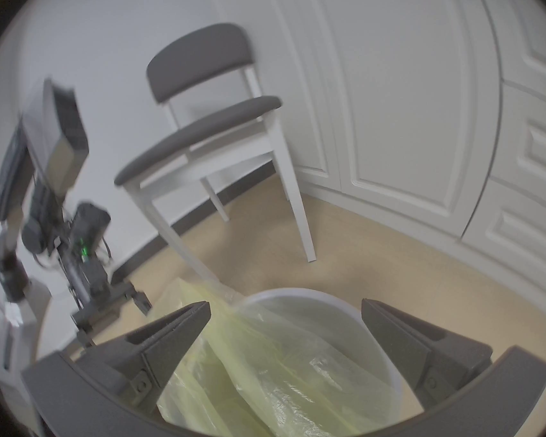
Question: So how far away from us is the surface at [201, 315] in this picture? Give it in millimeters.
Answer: Approximately 82 millimeters.

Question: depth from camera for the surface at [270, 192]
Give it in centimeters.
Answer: Approximately 90.3 centimeters.

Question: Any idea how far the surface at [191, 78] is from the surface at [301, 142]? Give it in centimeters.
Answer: Approximately 45.5 centimeters.

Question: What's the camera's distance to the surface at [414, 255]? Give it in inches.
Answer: Approximately 14.8 inches.

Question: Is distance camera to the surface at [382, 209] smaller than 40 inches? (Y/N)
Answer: Y.

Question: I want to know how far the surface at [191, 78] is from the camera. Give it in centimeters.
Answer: Approximately 43.3 centimeters.

